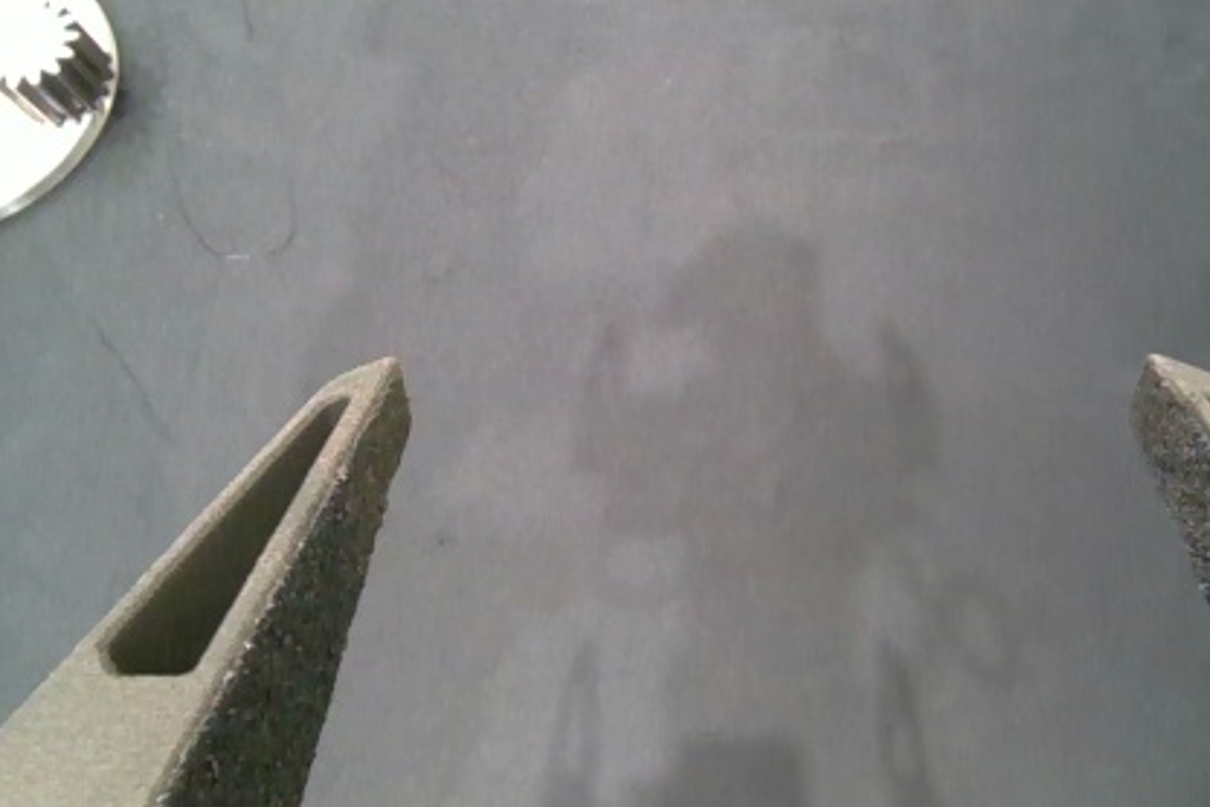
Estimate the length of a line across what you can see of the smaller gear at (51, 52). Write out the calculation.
Actual size ≈ 3.8 cm
Edge pixels: (10, 93), (80, 24)
Size in pixels = √((80 - 10)² + (93 - 24)²) = 98 px
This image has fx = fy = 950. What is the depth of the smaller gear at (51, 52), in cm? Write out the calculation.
Distance = focal length · actual size / size in pixels = 950 · 3.8 / 98 = 36.8 cm
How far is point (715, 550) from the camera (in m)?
0.342
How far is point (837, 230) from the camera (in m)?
0.377
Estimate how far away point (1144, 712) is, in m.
0.326
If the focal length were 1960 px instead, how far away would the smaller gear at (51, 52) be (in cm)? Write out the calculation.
Distance = focal length · actual size / size in pixels = 1960 · 3.8 / 98 = 76.0 cm
